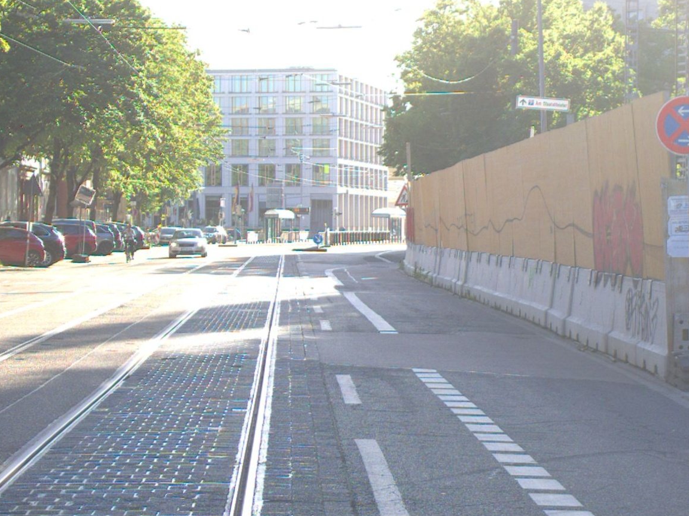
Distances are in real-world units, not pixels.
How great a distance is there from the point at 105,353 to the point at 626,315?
659 cm

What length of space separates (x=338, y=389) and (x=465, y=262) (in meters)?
33.2

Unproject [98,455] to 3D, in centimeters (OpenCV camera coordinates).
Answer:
(-160, 128, 1329)

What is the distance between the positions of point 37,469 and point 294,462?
1.63 m

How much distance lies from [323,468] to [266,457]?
0.78m

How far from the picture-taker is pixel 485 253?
45381 mm

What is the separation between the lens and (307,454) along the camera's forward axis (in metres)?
13.4

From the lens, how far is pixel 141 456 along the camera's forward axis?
13348mm

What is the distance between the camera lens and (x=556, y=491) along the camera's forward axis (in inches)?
475

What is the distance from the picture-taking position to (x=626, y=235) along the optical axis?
2599cm

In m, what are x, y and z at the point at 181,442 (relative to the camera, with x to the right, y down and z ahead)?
(-1.12, 1.26, 14.06)

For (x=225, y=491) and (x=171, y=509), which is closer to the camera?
(x=171, y=509)

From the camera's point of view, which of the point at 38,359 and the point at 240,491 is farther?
the point at 38,359

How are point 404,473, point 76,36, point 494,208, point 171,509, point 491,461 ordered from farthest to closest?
point 76,36, point 494,208, point 491,461, point 404,473, point 171,509

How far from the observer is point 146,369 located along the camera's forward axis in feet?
69.7

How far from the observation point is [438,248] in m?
62.6

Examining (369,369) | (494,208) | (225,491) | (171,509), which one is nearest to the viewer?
(171,509)

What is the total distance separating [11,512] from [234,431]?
4514 mm

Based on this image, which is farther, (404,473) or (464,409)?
(464,409)

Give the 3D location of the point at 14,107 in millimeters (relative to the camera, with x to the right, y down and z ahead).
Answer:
(-10657, -4820, 65897)

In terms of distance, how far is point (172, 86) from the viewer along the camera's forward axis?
7518cm

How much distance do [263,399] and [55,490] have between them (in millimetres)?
6537

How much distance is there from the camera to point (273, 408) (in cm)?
1722
